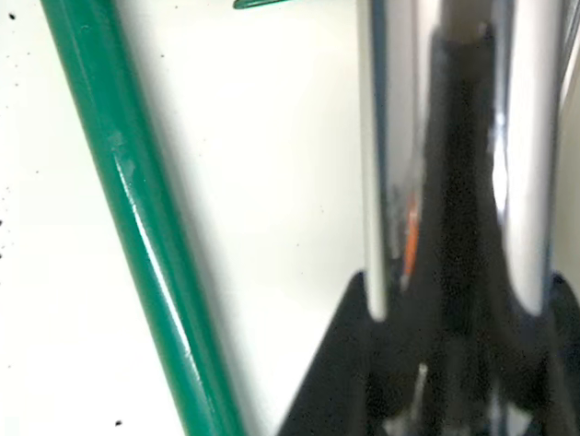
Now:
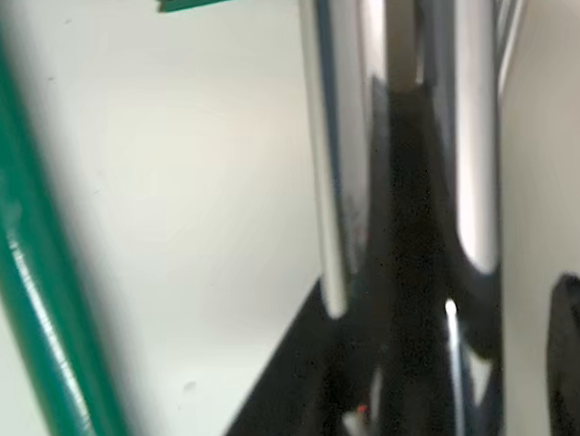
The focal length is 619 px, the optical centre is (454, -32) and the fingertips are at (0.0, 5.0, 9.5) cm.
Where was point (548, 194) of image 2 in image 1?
out of view
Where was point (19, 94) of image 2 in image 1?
[135, 69]
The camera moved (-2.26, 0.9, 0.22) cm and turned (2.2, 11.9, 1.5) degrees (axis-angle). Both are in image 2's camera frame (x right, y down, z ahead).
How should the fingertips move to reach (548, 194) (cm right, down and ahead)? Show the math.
In image 1: out of view, so can't triangulate
Depth by eye ≈ 24.5 cm
Right of the camera ≈ 3.7 cm
Down from the camera ≈ 8.4 cm
From the fingertips = (right, down, depth) - fingertips = (3.7, 8.4, 24.5) - (0.0, 5.0, 9.5) = (3.7, 3.4, 15.0) cm
Between the fingers? no
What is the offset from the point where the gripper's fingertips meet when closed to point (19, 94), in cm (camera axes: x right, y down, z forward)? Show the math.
In image 1: (135, 69)
Lens distortion: small
With the camera's turn undone = (135, 69) rotated by (-2.2, -11.9, -1.5) degrees = (-50, 122)
Shift in x = -50 - 19 = -69 px
Pixels from centre = -50 - 454 = -504 px
Depth = (focal length · move right - pixels from centre · move ahead) / shift = (619 · (-2.26) - (-504) · 0.22) / (-69) = (-1398.94 - (-110.88)) / (-69) = -1288.06 / (-69) = 18.7 cm
Right of the camera ≈ -13.1 cm
Down from the camera ≈ 3.6 cm
From the fingertips = (right, down, depth) - fingertips = (-13.1, 3.6, 18.7) - (0.0, 5.0, 9.5) = (-13.1, -1.4, 9.2) cm
Between the fingers? no
